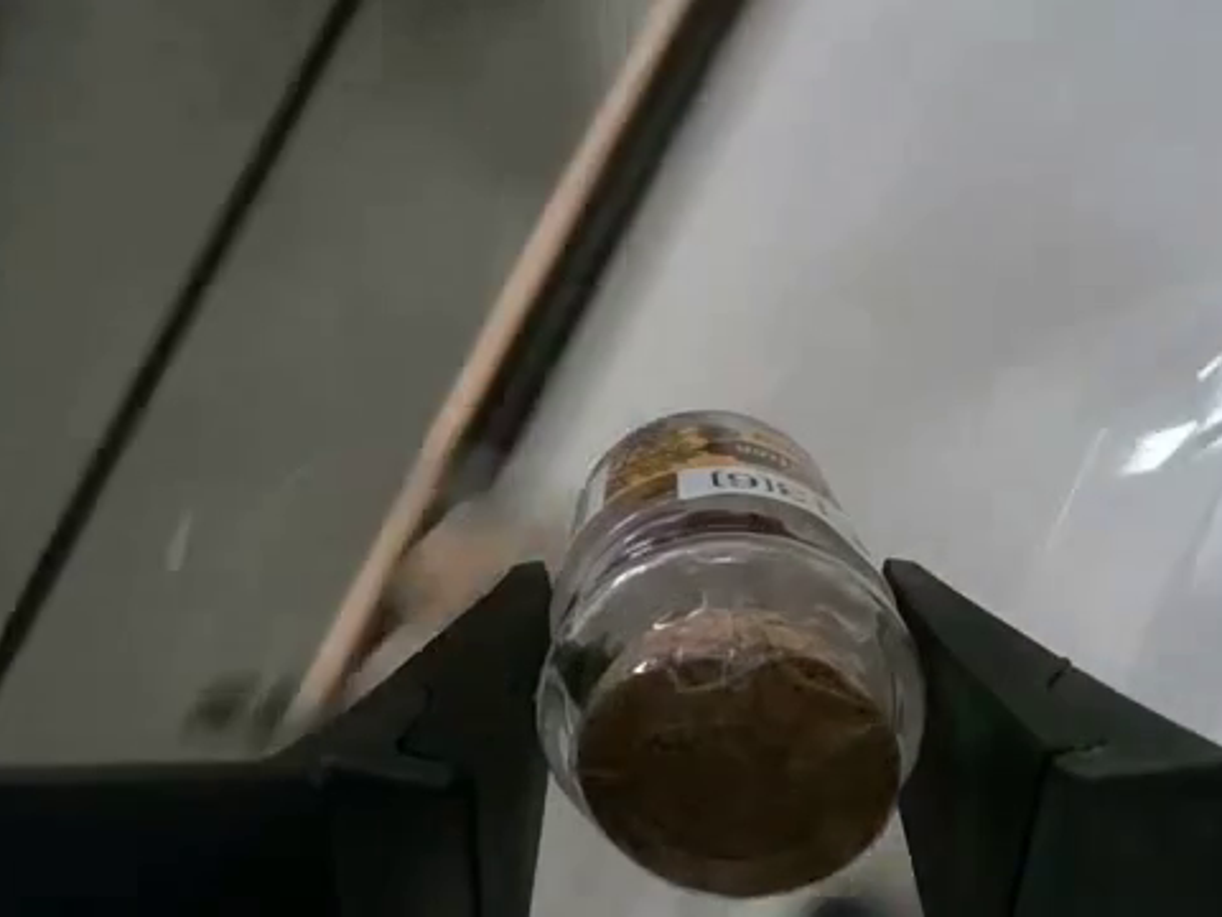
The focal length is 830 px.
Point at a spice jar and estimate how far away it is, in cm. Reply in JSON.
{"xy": [731, 704], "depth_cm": 6.9}
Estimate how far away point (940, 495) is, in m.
0.300
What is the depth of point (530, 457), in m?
0.360
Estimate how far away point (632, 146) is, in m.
0.360
